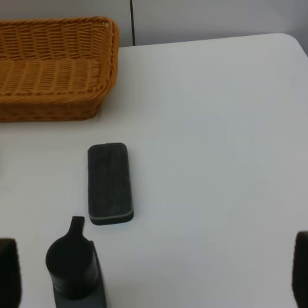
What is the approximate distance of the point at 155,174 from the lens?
0.47 meters

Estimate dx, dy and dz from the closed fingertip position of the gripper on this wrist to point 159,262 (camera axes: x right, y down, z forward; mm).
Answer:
(4, 79, 275)

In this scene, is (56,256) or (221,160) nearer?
(56,256)

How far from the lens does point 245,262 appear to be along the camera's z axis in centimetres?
39.3

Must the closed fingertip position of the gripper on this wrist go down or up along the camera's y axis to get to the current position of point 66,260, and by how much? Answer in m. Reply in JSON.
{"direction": "down", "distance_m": 0.038}

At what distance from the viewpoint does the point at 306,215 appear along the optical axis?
42.9 cm

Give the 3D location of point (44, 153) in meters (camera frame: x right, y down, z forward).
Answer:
(-0.142, -0.001, 0.500)

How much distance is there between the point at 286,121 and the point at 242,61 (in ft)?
0.47

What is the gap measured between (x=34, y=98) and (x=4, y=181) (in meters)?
0.11

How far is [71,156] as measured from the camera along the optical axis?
496 millimetres

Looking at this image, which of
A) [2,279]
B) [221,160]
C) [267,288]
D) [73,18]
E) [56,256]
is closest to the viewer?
[2,279]

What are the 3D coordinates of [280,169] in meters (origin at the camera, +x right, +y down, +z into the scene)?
(0.152, 0.019, 0.473)

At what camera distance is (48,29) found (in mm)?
600

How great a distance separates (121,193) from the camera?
43.5cm

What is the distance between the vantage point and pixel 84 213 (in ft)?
1.43

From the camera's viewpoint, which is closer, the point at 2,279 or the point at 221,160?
the point at 2,279

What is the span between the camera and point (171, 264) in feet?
1.29

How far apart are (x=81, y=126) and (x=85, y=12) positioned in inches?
8.35

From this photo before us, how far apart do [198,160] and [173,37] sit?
0.28 metres

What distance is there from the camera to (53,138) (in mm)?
518

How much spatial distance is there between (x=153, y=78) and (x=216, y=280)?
1.088 ft

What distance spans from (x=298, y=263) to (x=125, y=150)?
0.38m

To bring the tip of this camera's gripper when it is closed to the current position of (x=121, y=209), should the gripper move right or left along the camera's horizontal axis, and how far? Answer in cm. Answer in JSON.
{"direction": "left", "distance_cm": 3.7}

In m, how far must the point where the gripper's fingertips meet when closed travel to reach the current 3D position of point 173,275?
0.28

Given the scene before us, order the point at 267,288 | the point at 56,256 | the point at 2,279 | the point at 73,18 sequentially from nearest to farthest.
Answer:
1. the point at 2,279
2. the point at 56,256
3. the point at 267,288
4. the point at 73,18

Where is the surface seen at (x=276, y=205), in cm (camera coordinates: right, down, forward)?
(13.7, 5.7, 43.9)

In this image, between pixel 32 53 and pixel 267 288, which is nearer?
pixel 267 288
